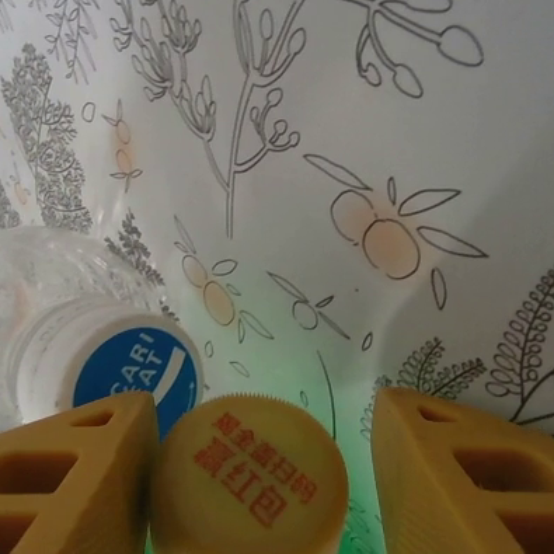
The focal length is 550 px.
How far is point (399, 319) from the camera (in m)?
0.09
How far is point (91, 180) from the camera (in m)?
0.16
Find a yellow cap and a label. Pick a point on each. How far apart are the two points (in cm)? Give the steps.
Yellow cap: at (250, 477), depth ≈ 7.6 cm
Label: at (140, 358), depth ≈ 10.1 cm
Gap in the image plane ≈ 2.3 cm
Depth gap = 10.1 - 7.6 = 2.5 cm
Total distance = √(gap in the image plane² + depth gap²) = √(2.3² + 2.5²) = 3.4 cm
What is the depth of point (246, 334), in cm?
12.8
